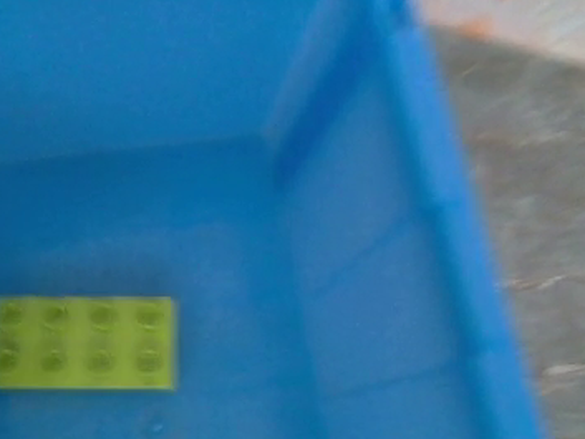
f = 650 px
What is the depth value of pixel (377, 216)? (in inches)
Answer:
7.7 in.
What's the z-distance of pixel (15, 340) from the camera? (in inches)
Answer:
8.5 in.
Need to know the nearer one: pixel (22, 270) or pixel (65, 55).
Answer:
Pixel (65, 55).
